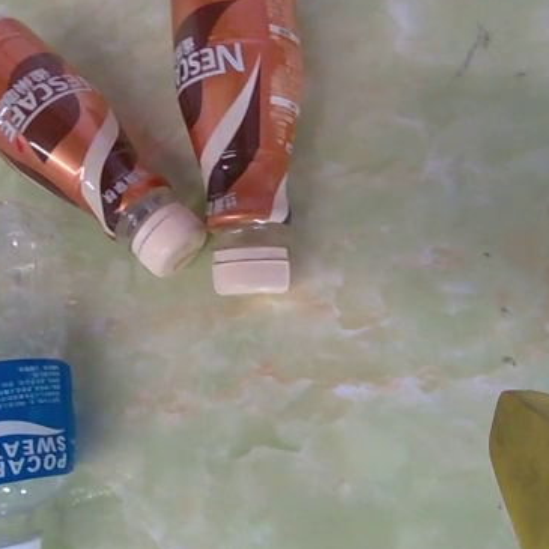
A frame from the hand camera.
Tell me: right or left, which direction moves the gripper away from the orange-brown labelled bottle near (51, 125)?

Right

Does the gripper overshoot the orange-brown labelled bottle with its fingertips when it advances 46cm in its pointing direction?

Yes

